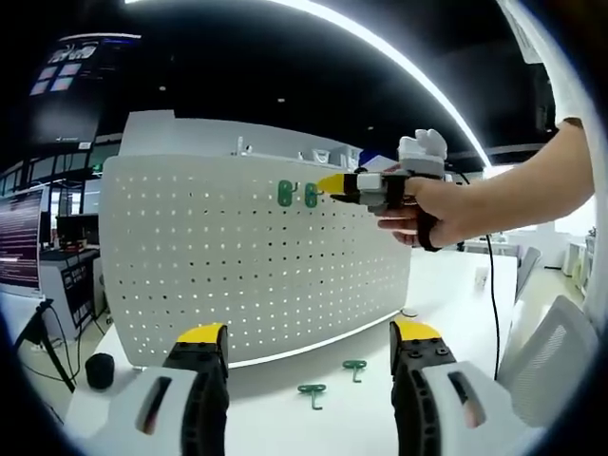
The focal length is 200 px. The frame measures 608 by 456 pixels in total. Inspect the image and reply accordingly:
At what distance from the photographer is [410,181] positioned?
0.734 ft

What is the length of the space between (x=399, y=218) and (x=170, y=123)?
10.078ft

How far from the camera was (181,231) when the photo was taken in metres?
0.255

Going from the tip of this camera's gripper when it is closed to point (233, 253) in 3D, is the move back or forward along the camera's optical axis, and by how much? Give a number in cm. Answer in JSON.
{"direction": "forward", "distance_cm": 17.2}

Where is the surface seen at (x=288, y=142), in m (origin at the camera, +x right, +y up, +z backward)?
(-0.301, 1.451, -3.014)

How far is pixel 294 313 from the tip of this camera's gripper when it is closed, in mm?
254

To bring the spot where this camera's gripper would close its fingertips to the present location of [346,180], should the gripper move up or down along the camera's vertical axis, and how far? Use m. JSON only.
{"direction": "up", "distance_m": 0.121}

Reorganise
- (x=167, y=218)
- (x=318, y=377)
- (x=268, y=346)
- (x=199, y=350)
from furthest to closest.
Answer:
(x=268, y=346) → (x=318, y=377) → (x=167, y=218) → (x=199, y=350)

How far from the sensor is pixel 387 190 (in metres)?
0.244

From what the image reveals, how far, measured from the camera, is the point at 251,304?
31.3 centimetres

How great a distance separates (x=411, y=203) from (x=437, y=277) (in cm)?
82.3

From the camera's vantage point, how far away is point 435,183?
20.4cm

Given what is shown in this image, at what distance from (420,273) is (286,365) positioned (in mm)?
918

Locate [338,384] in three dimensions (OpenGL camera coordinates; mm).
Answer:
(53, -255, -263)

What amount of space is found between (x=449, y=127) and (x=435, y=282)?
11.846ft

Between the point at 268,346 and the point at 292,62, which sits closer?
the point at 268,346

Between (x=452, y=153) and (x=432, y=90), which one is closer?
(x=432, y=90)

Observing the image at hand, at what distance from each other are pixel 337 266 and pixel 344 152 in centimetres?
290.9

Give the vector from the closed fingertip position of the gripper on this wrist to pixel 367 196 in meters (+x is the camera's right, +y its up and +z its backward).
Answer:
(0.086, 0.100, -0.142)

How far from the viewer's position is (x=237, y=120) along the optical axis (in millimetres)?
2563

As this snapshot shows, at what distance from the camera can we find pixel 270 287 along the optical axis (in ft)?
1.080

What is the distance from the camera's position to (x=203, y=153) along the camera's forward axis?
238.6 centimetres

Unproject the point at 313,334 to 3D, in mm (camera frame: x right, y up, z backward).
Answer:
(15, -215, -381)

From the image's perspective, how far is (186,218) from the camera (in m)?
0.258

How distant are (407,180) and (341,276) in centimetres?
24.5

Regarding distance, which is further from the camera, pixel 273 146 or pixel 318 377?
pixel 273 146

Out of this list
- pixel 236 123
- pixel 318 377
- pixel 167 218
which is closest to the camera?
pixel 167 218
